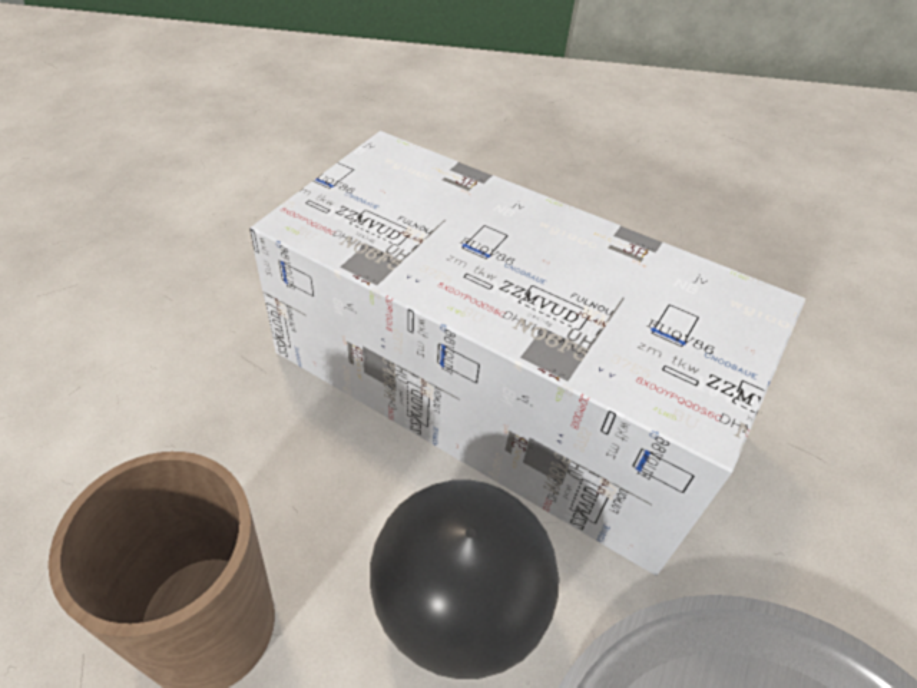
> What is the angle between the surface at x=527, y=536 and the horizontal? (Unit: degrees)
37°
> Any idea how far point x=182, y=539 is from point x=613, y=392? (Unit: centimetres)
16.8 centimetres
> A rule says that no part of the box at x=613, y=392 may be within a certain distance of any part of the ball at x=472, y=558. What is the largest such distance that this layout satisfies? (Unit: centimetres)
2.4 centimetres
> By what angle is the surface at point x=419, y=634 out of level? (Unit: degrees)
64°
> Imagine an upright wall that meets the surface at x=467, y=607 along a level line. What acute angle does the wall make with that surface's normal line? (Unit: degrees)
36°
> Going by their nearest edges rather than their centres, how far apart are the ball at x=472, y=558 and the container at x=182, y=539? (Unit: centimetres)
3.6 centimetres
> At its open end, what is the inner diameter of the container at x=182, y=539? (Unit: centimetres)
5.2 centimetres
